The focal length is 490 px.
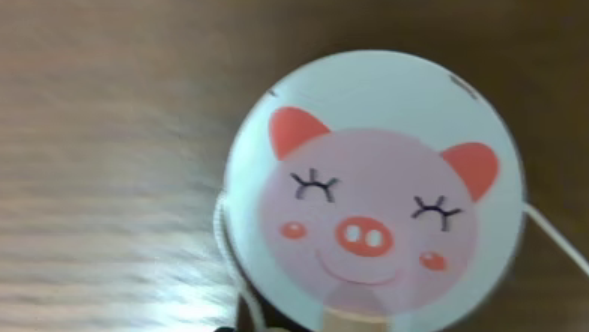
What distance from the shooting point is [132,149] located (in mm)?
97

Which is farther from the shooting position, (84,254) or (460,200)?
(84,254)

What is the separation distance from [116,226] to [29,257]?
2.2 cm

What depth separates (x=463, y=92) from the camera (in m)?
0.07

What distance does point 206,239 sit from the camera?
0.322 feet

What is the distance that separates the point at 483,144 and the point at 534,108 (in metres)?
0.02

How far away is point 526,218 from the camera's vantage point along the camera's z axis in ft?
0.29

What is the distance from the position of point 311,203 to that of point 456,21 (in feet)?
0.13

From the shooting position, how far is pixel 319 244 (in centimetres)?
8.0

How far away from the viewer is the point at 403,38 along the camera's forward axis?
0.09 m

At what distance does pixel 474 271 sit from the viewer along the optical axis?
0.08 metres

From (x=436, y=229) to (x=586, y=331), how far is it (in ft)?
0.14

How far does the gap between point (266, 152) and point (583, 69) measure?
0.06 m

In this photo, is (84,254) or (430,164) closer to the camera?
(430,164)

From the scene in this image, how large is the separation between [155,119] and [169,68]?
1.0 cm

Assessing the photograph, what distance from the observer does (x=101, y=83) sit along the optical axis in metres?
0.10

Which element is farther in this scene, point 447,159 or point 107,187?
point 107,187

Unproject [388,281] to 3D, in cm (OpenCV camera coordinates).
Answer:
(1.6, 1.9, 7.9)

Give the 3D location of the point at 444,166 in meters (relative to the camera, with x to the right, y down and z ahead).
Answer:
(0.023, 0.000, 0.073)

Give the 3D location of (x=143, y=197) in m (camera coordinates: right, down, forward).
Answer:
(-0.030, 0.006, 0.099)

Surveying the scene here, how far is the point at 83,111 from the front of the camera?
9.8 centimetres
